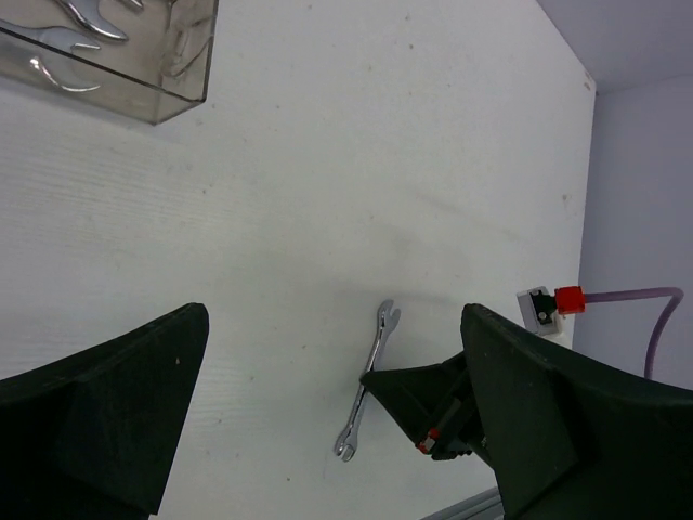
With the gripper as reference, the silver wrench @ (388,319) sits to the right.
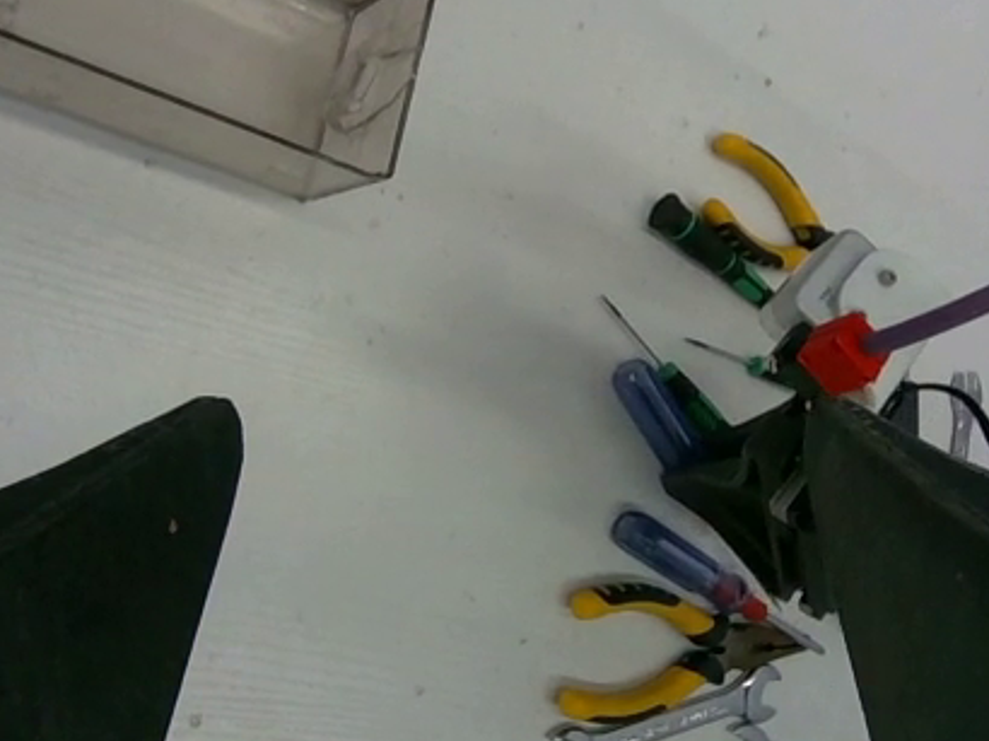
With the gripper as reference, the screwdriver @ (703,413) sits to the right.
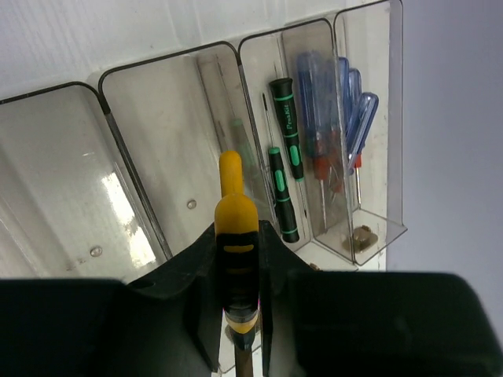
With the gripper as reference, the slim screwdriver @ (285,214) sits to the right.
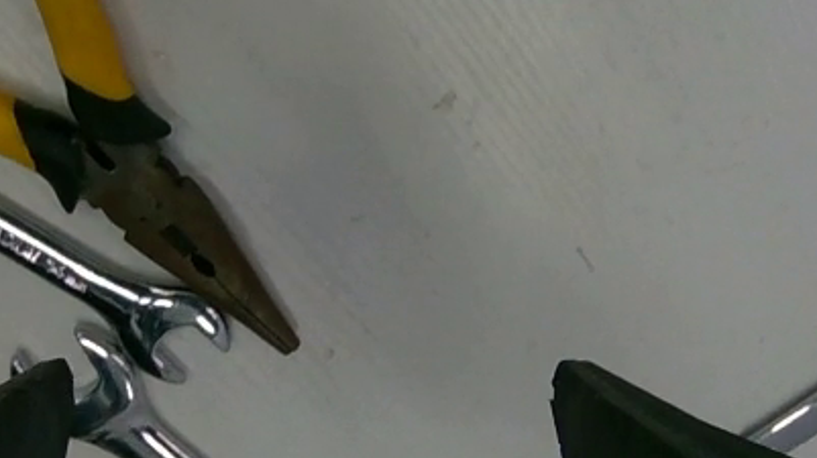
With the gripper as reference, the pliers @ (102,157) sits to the left.
